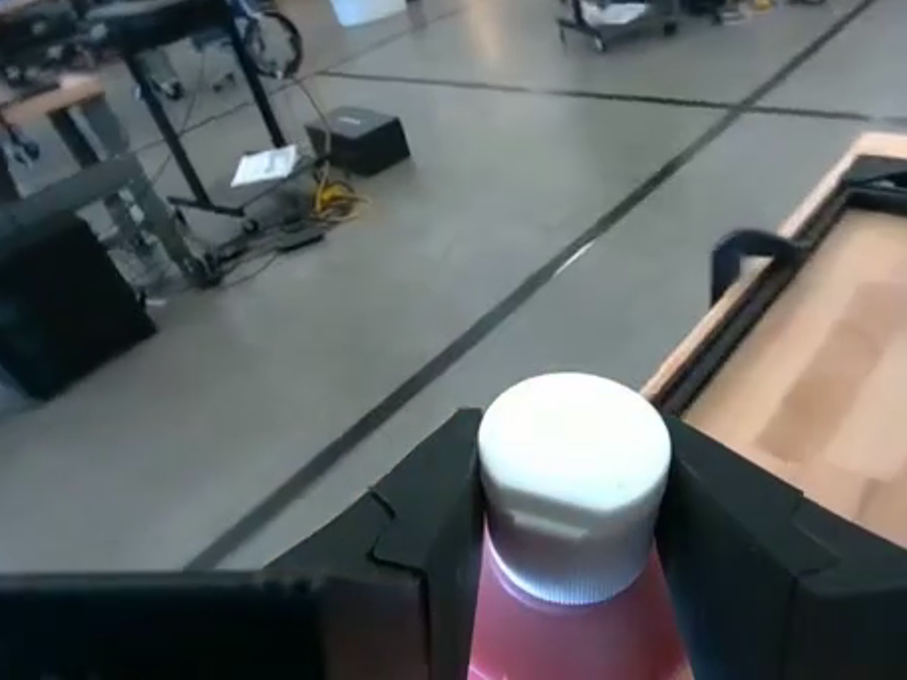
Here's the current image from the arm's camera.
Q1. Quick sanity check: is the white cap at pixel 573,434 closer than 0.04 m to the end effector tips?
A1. yes

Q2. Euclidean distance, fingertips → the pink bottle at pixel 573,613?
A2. about 0.027 m

